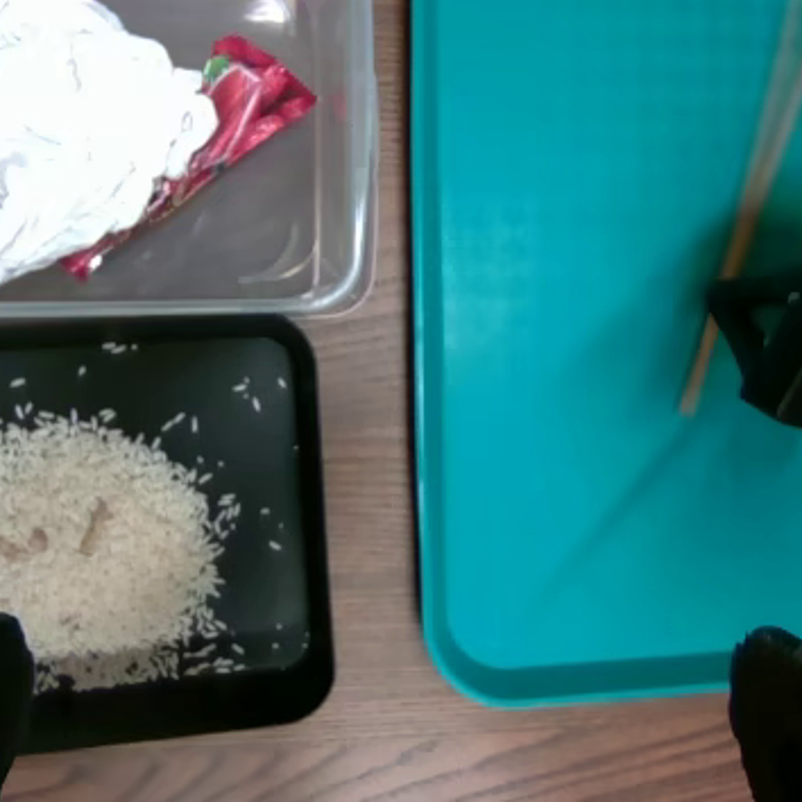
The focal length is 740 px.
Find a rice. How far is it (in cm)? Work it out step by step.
Pixel: (103, 578)
Edge pixels: (65, 421), (82, 690)
Apparent span = sqrt((82 - 65)^2 + (690 - 421)^2) = 270 px
Physical span ≈ 13.2 cm
Depth = focal length * physical span / apparent span = 740 * 13.2 / 270 = 36.2 cm
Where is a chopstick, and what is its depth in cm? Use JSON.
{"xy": [773, 130], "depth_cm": 38.6}
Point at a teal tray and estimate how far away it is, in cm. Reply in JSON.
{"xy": [633, 538], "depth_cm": 38.9}
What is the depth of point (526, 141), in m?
0.370
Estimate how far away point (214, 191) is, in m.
0.351
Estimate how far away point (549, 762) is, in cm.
39.3
